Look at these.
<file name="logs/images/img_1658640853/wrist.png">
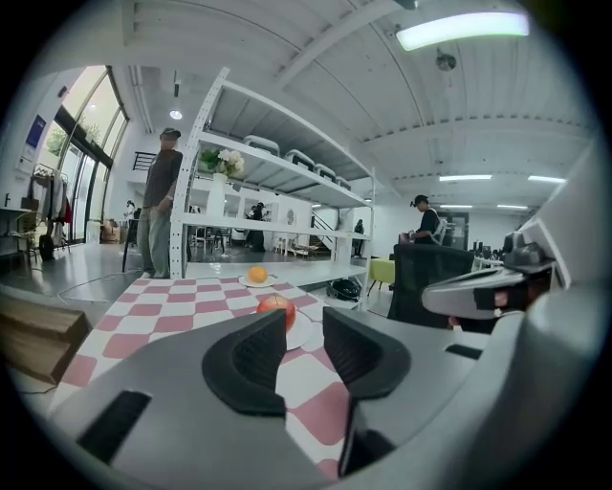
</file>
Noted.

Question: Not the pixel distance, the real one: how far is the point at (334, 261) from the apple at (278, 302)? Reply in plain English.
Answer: Around 207 cm.

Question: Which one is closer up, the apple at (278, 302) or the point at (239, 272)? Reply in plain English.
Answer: The apple at (278, 302) is nearer.

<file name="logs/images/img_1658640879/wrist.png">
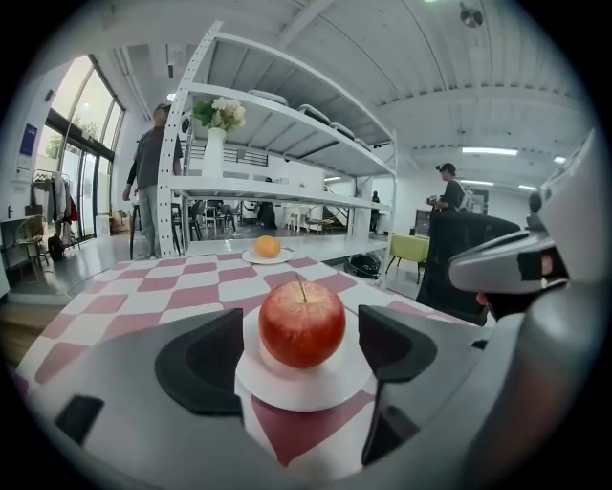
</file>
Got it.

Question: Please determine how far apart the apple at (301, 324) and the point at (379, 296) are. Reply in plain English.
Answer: Approximately 20 cm.

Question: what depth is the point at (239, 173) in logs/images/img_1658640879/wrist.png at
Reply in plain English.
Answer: Depth: 516 cm.

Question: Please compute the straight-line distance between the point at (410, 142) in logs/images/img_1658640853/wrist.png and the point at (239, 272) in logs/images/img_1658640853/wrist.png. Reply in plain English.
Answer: Estimated: 319 cm.

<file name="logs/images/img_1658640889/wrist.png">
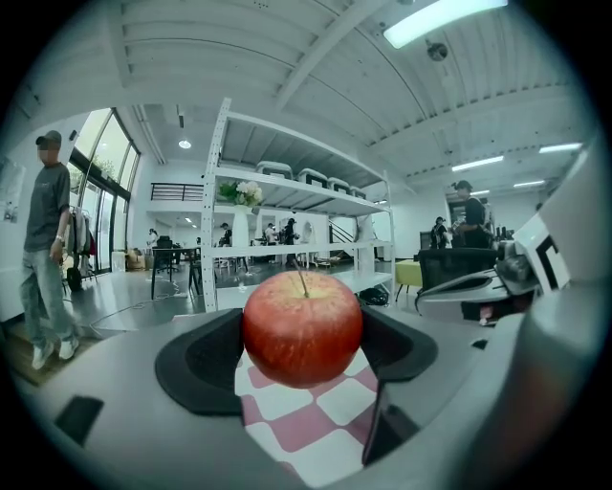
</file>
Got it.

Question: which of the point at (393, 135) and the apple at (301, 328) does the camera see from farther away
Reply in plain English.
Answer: The point at (393, 135) is the more distant one.

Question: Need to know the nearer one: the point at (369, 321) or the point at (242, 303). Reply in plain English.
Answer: The point at (369, 321) is closer.

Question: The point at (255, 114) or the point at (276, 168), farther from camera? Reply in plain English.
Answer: It would be the point at (255, 114).

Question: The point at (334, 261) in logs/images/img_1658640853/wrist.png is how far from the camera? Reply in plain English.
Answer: The point at (334, 261) in logs/images/img_1658640853/wrist.png sits about 226 cm away.

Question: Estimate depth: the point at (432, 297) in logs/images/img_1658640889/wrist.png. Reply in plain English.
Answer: 12 cm, roughly.

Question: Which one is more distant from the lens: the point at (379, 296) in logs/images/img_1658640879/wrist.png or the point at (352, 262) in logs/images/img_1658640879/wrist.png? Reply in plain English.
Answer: The point at (352, 262) in logs/images/img_1658640879/wrist.png is the farther one.

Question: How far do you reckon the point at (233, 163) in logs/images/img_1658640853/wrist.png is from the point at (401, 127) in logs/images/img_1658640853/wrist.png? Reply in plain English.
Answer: I get 284 cm.

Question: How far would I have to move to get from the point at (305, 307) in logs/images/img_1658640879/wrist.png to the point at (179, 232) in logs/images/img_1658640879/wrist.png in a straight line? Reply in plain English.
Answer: Estimated: 304 cm.

